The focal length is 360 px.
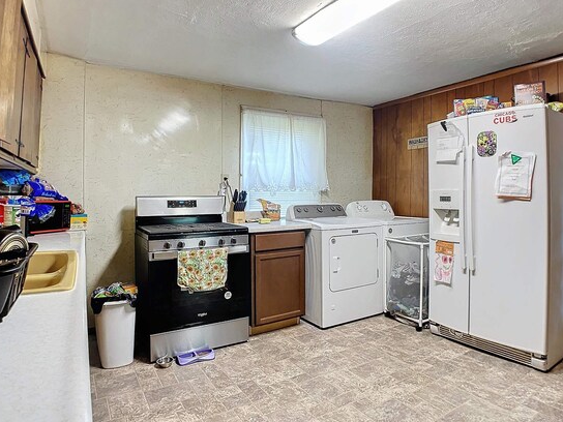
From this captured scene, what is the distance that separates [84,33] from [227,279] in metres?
2.09

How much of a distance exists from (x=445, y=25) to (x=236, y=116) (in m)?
2.19

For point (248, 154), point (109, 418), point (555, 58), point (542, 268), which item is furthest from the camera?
point (248, 154)

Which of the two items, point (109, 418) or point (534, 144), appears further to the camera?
point (534, 144)

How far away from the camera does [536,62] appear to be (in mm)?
3001

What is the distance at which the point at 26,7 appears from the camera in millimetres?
1834

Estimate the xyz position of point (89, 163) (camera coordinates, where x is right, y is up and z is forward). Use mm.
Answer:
(-1661, 411, 3200)

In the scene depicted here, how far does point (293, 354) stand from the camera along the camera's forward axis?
281 cm

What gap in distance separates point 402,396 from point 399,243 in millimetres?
1656

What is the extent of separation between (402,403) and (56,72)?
3.54m

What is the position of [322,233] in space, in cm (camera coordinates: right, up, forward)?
(38, -20, 329)

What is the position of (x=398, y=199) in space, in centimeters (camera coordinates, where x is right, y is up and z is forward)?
(149, 15, 445)

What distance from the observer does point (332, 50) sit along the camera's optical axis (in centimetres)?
279

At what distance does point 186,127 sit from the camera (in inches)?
141

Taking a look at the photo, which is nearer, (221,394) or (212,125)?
(221,394)

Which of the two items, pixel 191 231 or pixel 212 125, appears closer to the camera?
pixel 191 231

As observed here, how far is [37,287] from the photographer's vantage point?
1.61 meters

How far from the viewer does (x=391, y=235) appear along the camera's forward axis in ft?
12.1

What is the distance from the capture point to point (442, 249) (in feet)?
9.85

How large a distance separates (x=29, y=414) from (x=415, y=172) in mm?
4234

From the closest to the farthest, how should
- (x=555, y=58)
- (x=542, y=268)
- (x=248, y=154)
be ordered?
(x=542, y=268)
(x=555, y=58)
(x=248, y=154)

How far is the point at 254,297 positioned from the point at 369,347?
106cm

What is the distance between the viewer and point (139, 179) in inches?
134
